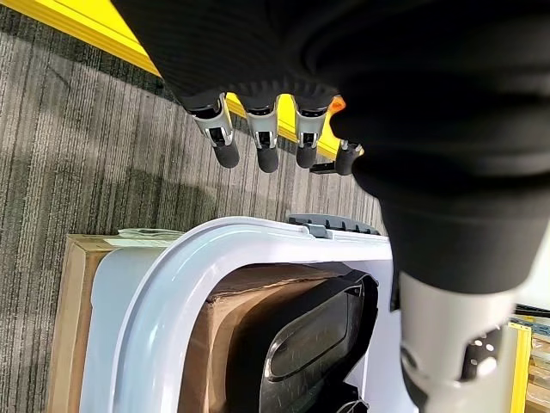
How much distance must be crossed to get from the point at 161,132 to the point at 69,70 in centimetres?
15.2

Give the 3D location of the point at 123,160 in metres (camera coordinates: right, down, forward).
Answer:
(-0.270, -0.106, 0.464)

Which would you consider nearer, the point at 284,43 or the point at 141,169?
the point at 284,43

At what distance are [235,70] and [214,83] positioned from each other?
11 millimetres

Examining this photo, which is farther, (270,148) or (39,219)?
(39,219)

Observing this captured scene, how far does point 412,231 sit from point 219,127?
11.3 centimetres

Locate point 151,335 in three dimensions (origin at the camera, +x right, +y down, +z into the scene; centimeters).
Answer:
(-5.2, 4.6, 10.8)

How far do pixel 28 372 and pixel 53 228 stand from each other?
0.720ft

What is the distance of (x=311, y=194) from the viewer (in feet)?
2.799

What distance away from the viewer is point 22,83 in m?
0.369

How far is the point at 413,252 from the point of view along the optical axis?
69 millimetres

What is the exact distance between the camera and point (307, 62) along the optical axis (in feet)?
0.221

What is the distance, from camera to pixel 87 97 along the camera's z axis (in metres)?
0.422

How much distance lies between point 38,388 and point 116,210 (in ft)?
0.964

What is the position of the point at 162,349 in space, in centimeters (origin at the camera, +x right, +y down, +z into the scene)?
(-4.7, 5.1, 10.9)

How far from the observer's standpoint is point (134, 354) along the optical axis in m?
0.108

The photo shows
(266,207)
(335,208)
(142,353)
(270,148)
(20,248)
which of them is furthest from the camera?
(335,208)

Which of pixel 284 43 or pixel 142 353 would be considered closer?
pixel 284 43

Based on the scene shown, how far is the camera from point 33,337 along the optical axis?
40.0 centimetres

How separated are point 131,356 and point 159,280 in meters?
0.031

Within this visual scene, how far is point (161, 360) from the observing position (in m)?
0.109

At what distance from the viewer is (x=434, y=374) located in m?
0.076

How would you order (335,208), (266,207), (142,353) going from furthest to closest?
(335,208), (266,207), (142,353)
